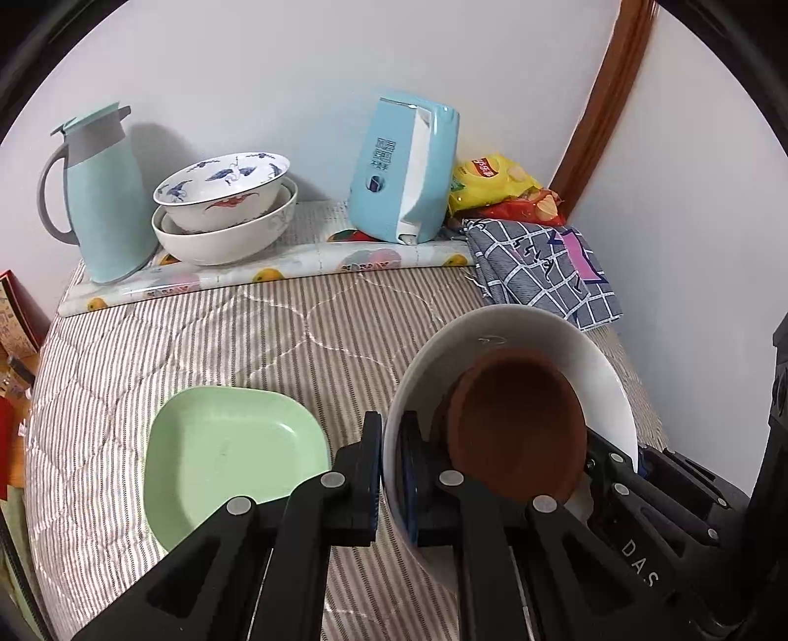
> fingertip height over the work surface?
13.3 cm.
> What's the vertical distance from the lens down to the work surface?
25.7 cm.
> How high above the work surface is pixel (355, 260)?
2.2 cm.
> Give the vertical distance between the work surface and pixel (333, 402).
0.0 cm.
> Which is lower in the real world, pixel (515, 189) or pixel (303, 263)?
Pixel (303, 263).
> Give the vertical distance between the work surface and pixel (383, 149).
13.6 cm.
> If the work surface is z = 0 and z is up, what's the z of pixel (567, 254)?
6.5 cm.
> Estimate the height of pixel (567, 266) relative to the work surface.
5.3 cm.
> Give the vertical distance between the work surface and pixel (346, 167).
5.8 cm.
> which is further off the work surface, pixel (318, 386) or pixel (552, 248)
Pixel (552, 248).
